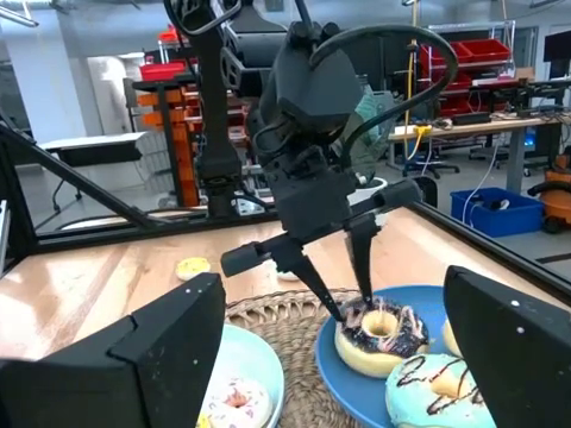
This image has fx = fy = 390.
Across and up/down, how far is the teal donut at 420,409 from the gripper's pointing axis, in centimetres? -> right: 6.6 centimetres, down: 14.6 centimetres
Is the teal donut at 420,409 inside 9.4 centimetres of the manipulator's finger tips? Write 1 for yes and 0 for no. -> 0
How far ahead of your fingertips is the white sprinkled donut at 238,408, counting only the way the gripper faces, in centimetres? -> 11.7 centimetres
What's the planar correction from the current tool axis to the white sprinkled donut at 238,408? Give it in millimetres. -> left: 56 millimetres, down: 174 millimetres
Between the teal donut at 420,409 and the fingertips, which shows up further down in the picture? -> the teal donut at 420,409
